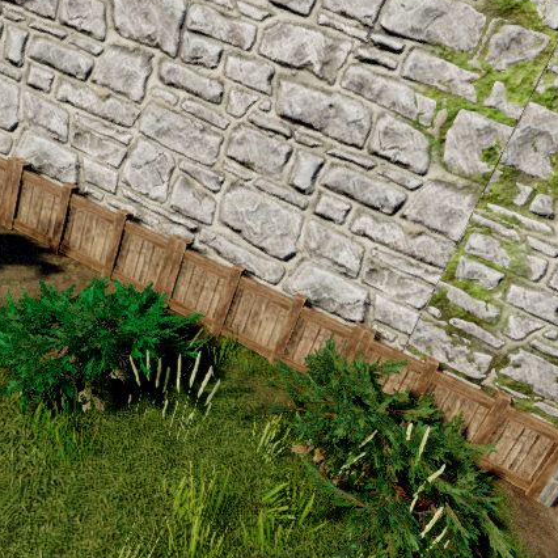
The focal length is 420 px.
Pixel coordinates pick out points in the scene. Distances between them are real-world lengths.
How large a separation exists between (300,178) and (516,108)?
113 inches

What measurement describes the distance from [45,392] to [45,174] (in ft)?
13.0

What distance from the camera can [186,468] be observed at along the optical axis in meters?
4.53

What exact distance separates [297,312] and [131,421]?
2393mm

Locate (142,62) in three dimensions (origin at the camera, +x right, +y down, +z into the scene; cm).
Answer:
(-194, -314, 603)

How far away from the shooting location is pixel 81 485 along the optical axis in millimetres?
4094

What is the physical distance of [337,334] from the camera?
5.96 meters

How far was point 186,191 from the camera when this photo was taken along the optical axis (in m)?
6.38

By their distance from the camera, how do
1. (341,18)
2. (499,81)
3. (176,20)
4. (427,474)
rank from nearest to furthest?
(427,474) → (499,81) → (341,18) → (176,20)

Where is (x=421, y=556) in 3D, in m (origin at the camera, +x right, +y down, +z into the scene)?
(1.14, 2.15, 3.42)

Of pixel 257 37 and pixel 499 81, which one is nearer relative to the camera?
pixel 499 81

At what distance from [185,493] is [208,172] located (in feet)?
13.3

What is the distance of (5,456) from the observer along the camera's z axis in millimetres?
4132

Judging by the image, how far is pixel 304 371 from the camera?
6.31 metres

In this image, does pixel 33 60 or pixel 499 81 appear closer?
pixel 499 81

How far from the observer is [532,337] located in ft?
17.0

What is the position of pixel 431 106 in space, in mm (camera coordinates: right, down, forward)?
(1910, -2153, 4829)

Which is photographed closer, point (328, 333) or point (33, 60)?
point (328, 333)

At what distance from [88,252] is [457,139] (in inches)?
229

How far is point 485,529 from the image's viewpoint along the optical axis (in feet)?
13.3

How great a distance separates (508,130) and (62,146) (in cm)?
658

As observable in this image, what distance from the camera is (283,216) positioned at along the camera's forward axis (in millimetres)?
5951

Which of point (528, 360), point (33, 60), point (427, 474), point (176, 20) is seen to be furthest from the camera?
point (33, 60)
